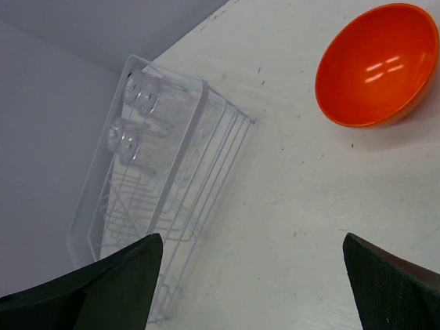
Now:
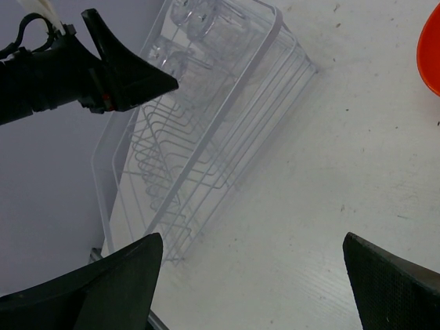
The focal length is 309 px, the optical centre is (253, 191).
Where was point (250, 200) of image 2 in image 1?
[218, 245]
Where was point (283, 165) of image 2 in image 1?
[239, 207]
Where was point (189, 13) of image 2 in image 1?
[139, 94]
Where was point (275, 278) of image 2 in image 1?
[251, 314]
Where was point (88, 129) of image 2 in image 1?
[61, 212]
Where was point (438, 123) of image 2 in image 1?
[352, 145]
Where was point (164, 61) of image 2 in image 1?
[123, 138]
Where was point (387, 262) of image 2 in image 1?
on the gripper
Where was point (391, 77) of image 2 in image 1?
[310, 116]
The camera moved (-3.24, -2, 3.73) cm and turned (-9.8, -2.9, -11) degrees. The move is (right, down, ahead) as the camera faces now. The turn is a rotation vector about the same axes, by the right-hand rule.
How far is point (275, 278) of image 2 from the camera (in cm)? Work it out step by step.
Same point in image 1: (251, 314)
Lens distortion: small
With the camera's turn undone = (251, 314) rotated by (9.8, 2.9, 11) degrees = (249, 255)
Disparity in x = 249 - 275 = -26 px
Pixels from centre = 249 - 253 = -4 px
Depth = (focal length * move right - pixels from centre * move ahead) / disparity = (309 * (-3.24) - (-4) * 3.73) / (-26) = (-1001.16 - (-14.92)) / (-26) = -986.24 / (-26) = 37.9 cm
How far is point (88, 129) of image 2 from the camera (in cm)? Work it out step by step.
Same point in image 1: (61, 212)
Lens distortion: small
With the camera's turn undone = (61, 212) rotated by (9.8, 2.9, 11) degrees = (84, 124)
Disparity in y = 124 - 129 = -5 px, too small to triangulate
Estimated depth ~ 75.4 cm
